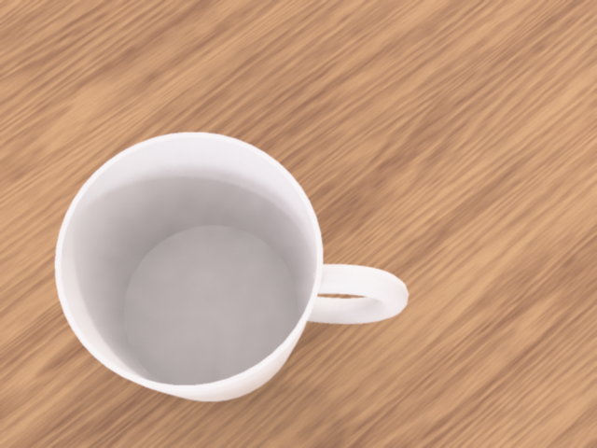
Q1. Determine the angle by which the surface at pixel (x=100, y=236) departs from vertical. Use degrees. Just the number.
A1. 4

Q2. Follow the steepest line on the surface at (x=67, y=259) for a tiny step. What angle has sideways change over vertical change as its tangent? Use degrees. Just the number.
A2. 3

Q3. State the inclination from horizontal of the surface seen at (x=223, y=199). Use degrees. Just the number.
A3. 86

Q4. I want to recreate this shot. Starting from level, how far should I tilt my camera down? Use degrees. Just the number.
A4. 73

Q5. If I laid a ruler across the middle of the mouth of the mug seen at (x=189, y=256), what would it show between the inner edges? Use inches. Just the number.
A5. 3.3

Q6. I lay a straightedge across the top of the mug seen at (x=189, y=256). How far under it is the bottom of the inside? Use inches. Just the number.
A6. 3.4

